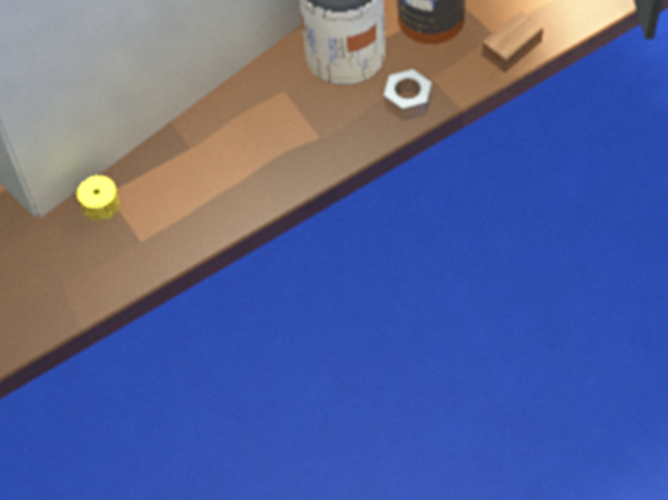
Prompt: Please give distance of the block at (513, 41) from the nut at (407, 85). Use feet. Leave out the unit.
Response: 0.4

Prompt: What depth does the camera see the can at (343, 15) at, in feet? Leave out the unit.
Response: 4.1

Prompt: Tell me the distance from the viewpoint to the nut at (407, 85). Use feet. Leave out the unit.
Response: 4.3

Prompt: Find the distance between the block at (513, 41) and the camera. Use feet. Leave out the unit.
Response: 4.3

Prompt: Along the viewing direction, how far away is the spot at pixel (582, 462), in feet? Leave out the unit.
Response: 6.8

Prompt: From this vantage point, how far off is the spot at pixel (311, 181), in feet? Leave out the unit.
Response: 4.2

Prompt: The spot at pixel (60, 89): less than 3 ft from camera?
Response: No

